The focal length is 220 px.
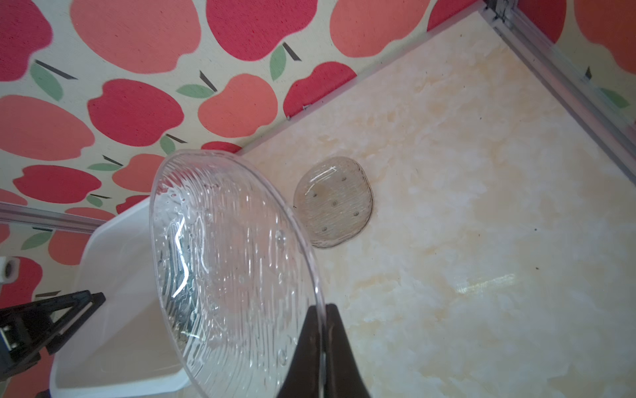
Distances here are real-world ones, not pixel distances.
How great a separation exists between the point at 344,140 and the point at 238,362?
0.360m

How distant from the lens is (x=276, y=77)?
1.526ft

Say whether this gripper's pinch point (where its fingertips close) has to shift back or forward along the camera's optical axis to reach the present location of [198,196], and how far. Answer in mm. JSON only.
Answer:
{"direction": "forward", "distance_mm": 54}

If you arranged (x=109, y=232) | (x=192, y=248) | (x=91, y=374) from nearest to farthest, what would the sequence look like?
(x=192, y=248) → (x=91, y=374) → (x=109, y=232)

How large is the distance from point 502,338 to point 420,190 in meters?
0.184

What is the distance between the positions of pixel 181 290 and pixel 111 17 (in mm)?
419

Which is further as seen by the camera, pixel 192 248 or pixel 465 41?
pixel 465 41

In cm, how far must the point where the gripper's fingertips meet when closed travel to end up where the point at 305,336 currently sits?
2.2

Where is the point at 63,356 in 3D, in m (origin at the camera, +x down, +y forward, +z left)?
(0.231, 0.339, 0.388)

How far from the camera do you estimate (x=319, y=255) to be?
377 millimetres

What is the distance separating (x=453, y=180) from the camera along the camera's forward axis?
1.038 ft

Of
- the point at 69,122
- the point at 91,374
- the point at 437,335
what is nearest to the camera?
the point at 437,335

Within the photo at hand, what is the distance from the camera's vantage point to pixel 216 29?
0.377 m

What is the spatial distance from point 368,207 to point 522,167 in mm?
202

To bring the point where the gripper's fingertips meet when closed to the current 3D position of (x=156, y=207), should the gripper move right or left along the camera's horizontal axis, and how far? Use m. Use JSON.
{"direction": "left", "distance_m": 0.114}

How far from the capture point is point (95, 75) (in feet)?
1.280

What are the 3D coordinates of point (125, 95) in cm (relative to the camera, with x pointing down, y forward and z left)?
(-17.8, 43.0, 37.5)

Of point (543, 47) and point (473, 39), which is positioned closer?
point (543, 47)

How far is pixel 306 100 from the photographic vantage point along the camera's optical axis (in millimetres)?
524

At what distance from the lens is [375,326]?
30.6 cm

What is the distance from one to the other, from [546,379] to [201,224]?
353mm

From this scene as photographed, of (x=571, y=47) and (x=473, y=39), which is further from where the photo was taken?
(x=473, y=39)

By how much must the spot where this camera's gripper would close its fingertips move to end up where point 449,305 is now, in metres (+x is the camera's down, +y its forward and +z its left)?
(0.079, 0.181, -0.161)

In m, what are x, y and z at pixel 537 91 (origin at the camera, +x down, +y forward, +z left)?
(-0.129, 0.303, -0.299)

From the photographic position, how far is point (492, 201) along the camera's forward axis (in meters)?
0.288

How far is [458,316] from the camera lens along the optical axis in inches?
10.57

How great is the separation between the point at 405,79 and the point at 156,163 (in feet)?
2.062
